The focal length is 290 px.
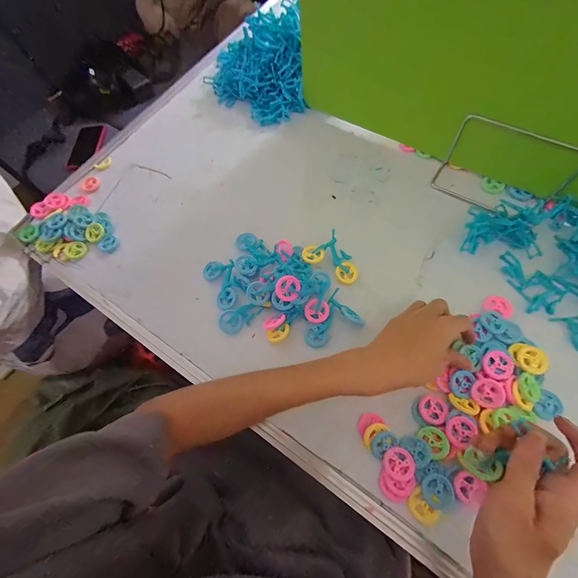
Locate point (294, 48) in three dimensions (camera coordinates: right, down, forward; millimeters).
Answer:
(10, -417, 504)

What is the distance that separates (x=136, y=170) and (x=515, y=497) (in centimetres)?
61.7

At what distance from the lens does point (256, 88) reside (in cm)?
51.2

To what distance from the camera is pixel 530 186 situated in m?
0.408

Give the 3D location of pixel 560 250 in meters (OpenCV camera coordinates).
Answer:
(0.356, -0.050, 0.380)

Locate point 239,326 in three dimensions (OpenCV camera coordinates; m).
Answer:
(-0.063, 0.048, 0.375)

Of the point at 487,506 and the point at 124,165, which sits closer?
the point at 487,506

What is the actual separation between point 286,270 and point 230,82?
405 mm

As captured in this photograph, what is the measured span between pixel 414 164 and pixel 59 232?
0.564 m

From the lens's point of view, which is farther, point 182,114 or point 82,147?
point 82,147

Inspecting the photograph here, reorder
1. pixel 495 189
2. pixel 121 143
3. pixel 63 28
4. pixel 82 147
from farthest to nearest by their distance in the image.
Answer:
1. pixel 82 147
2. pixel 63 28
3. pixel 121 143
4. pixel 495 189

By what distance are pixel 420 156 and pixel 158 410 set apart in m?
0.502

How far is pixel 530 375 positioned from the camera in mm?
314

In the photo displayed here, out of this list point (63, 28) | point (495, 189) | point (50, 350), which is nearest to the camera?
point (495, 189)

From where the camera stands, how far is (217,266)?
40.1cm

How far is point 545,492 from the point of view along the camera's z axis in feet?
0.712

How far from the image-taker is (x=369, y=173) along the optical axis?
464mm

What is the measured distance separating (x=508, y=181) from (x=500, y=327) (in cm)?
22.6

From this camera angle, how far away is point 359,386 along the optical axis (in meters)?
0.277

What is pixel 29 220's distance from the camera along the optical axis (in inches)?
18.67

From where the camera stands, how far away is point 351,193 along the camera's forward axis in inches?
17.61

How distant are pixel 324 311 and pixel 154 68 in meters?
1.130
